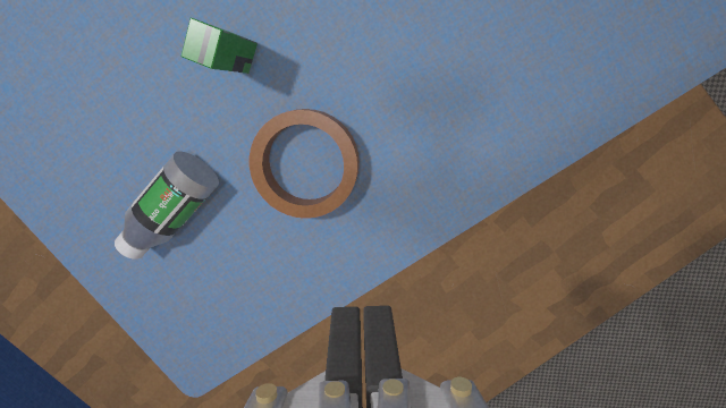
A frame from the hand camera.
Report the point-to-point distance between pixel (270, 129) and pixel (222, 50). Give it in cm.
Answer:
approximately 8.2 cm
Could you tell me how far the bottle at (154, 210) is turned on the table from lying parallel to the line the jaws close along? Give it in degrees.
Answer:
approximately 44°
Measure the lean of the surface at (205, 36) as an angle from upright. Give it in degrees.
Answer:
approximately 90°
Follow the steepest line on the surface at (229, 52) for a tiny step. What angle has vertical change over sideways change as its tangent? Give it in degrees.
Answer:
approximately 90°
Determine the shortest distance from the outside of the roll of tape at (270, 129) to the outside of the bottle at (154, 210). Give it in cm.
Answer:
approximately 3.6 cm
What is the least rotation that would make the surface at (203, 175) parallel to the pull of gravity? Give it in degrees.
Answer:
approximately 0°
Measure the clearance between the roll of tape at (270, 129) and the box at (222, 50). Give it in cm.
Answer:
approximately 4.7 cm
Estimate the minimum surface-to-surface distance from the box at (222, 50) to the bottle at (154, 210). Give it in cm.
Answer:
approximately 9.0 cm
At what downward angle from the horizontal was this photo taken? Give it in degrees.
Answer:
approximately 74°
